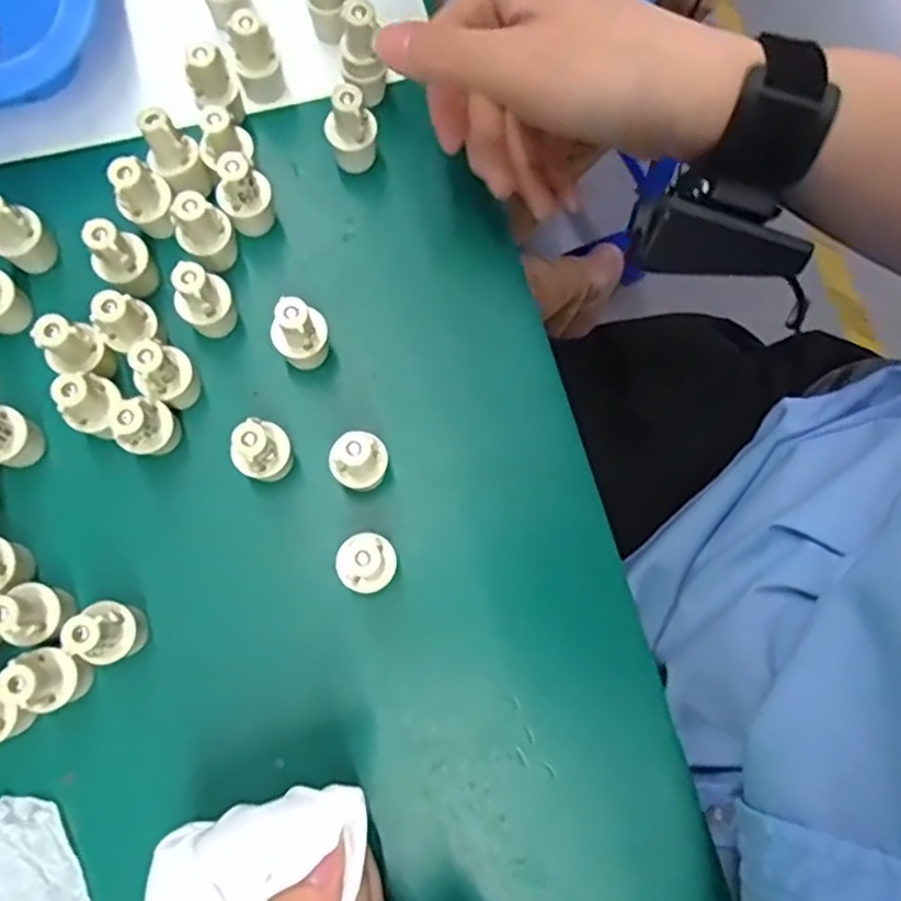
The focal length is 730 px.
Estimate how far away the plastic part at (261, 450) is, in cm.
30.5
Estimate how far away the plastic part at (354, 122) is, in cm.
33.9
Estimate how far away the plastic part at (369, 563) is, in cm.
29.4
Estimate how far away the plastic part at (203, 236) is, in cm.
32.6
